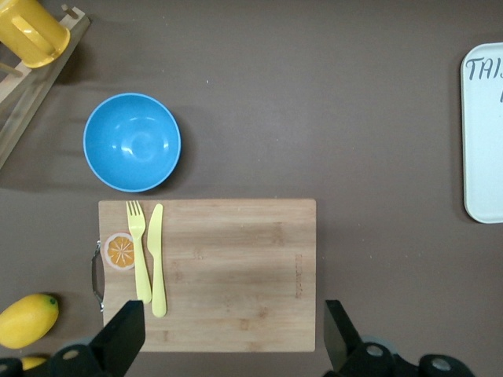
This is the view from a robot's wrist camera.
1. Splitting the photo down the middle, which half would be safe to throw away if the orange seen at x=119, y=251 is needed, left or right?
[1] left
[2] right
[2]
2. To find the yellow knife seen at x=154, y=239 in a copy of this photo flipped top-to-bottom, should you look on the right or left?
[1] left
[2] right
[1]
